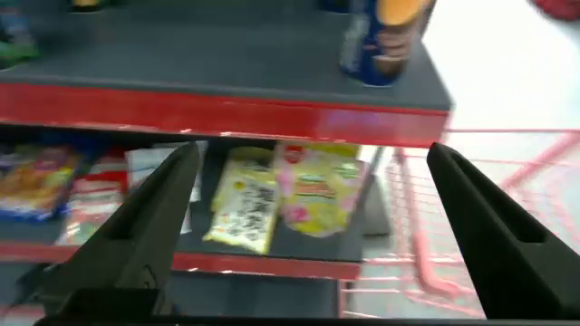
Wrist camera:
Operator: Estimate depth: the spot at pixel (166,194). Reply in plain English.
Robot: Somewhere near 93 mm.
Operator: Work out how far the spot at pixel (224,296) is from the camera's viewpoint. Reply in plain English.
Robot: 945 mm, roughly.
Operator: What distance separates the spot at pixel (326,271) from the spot at pixel (519,181)? Reply in plain English.
Robot: The distance is about 479 mm.
